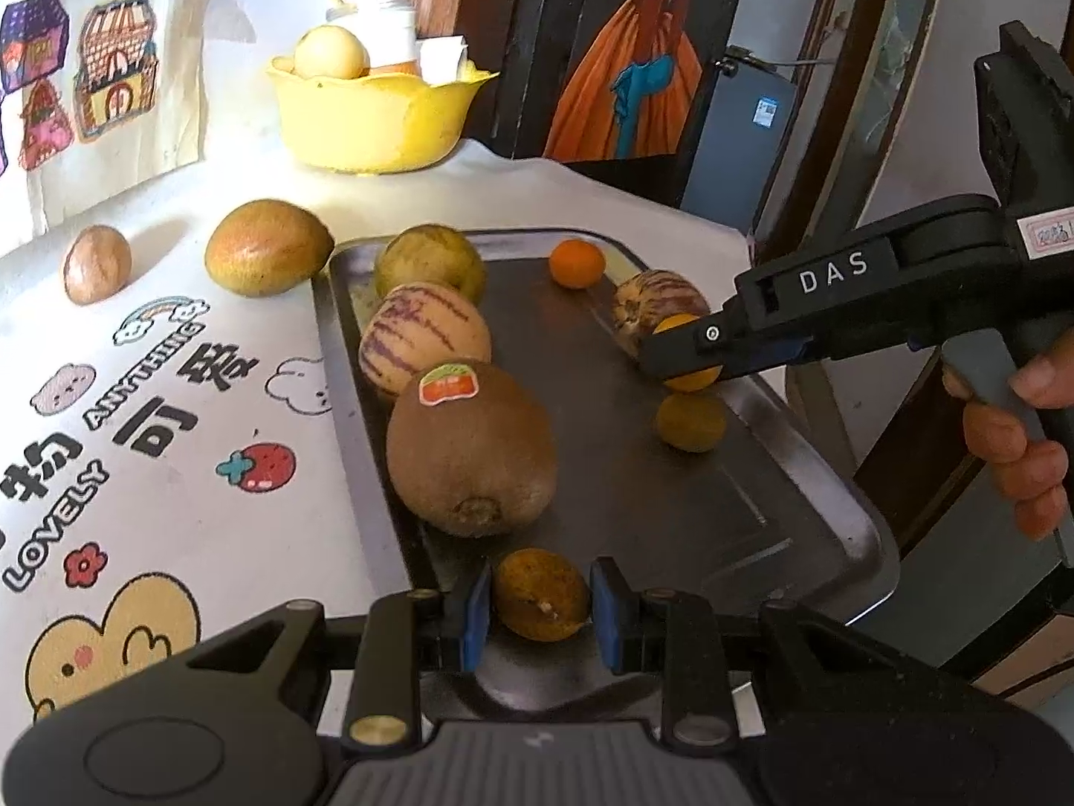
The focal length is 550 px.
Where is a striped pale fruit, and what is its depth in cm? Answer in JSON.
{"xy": [421, 325], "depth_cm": 19.8}
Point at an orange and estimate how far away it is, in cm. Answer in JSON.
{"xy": [578, 262], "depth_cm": 31.3}
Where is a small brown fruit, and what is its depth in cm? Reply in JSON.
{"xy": [541, 594], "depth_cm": 12.6}
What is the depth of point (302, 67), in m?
0.32
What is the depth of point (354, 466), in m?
0.18
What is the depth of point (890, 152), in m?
1.17
